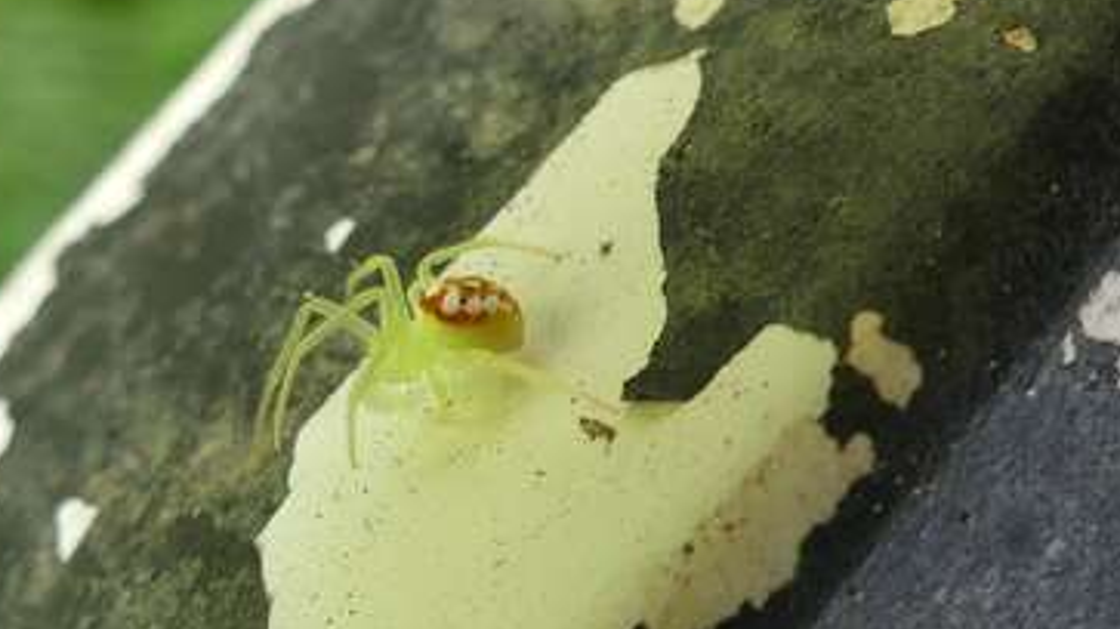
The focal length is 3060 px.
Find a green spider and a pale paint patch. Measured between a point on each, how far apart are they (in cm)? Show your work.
Green spider: at (408, 334), depth ≈ 11.0 cm
Pale paint patch: at (532, 513), depth ≈ 10.7 cm
Difference in the image plane ≈ 0.8 cm
Depth difference = 11.0 - 10.7 = 0.3 cm
Straight-line distance = √(difference in the image plane² + depth difference²) = √(0.8² + 0.3²) = 0.9 cm
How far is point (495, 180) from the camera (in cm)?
11.8
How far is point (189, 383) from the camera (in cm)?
12.4
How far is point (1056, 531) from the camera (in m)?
0.102
